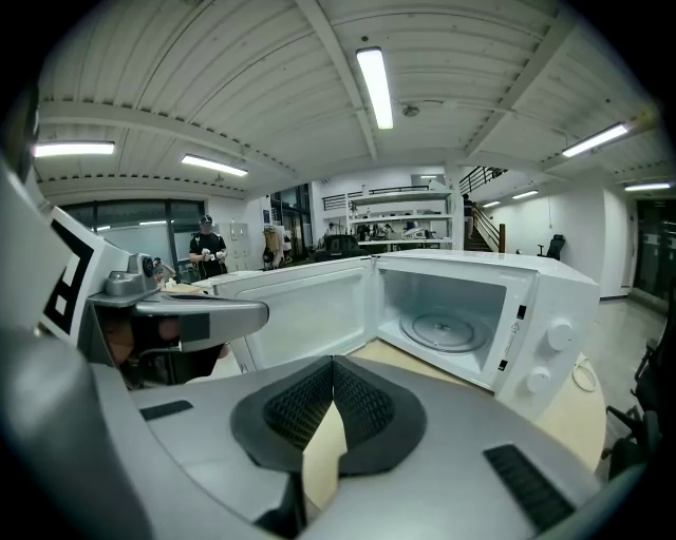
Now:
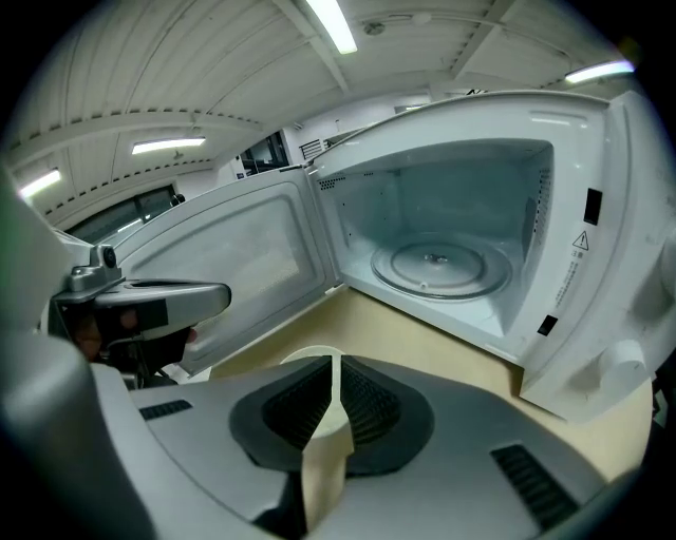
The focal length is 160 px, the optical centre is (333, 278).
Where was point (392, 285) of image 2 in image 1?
[414, 340]
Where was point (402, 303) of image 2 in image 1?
[420, 352]
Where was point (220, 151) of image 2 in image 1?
[254, 185]
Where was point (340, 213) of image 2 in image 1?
[384, 289]
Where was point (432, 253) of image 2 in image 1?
[440, 323]
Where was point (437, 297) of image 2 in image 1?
[443, 351]
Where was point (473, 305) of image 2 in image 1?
[465, 356]
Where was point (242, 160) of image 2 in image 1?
[271, 199]
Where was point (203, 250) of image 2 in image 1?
[303, 300]
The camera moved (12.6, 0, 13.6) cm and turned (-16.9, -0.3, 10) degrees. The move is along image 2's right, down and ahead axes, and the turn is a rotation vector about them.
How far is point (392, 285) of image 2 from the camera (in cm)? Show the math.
Same point in image 1: (414, 340)
Lens distortion: too large to triangulate
Estimated depth ≈ 23.8 cm
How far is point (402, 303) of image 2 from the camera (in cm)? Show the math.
Same point in image 1: (420, 352)
Lens distortion: too large to triangulate
Estimated depth ≈ 22.4 cm
